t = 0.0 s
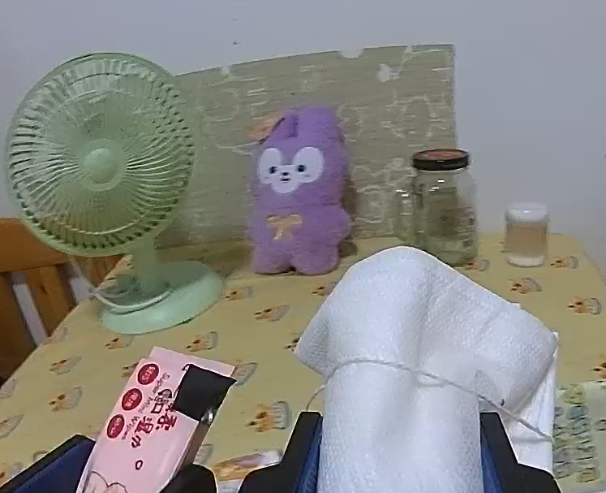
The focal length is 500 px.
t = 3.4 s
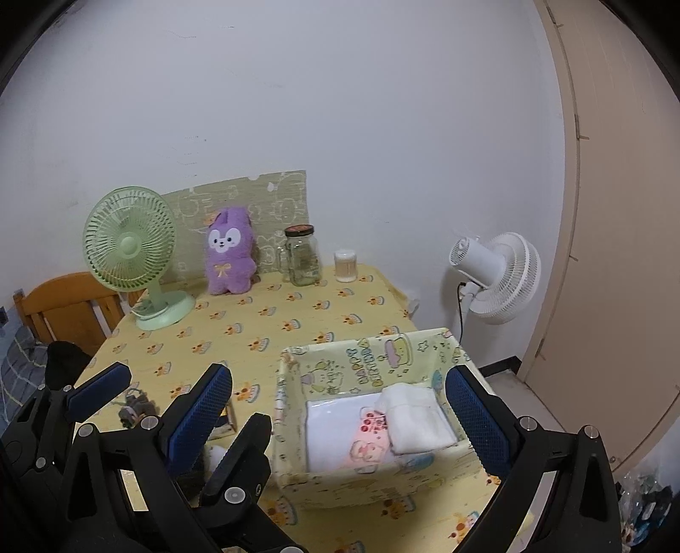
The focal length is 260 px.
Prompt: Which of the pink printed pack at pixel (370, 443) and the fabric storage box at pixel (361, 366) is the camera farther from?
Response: fabric storage box

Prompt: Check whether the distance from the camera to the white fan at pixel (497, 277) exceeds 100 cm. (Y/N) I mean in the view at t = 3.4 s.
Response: N.

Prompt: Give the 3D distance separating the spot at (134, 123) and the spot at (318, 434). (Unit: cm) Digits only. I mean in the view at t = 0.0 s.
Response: 45.3

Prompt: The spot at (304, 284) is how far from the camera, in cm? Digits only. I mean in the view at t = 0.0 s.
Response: 63.2

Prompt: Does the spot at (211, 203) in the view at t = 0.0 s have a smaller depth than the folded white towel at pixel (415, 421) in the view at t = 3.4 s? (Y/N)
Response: N.

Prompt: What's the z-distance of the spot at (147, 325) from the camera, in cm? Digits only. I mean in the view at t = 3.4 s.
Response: 49.2

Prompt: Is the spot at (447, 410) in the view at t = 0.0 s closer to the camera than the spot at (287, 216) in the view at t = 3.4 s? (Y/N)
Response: Y.

